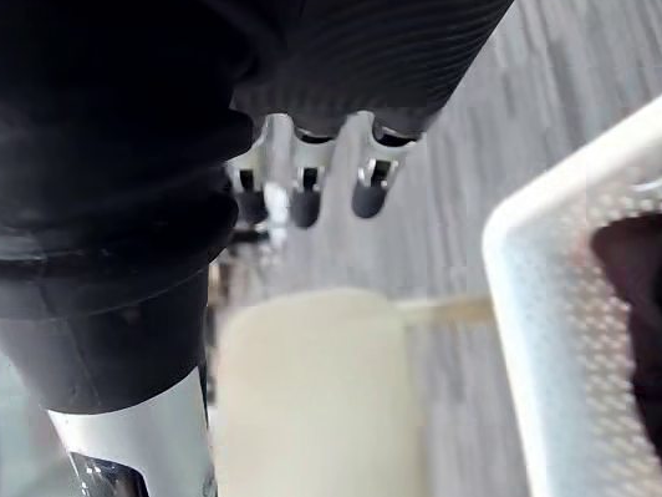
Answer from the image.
The distance from the camera to point column 650, row 176 exceeds that to point column 263, row 167 by 89 millimetres.
The real-world distance between point column 647, row 354 and point column 555, row 172 is approximately 127 millimetres.
Point column 174, row 419 appears at a camera distance of 76 millimetres.
The distance between the lens and point column 553, row 252 is 279 millimetres.
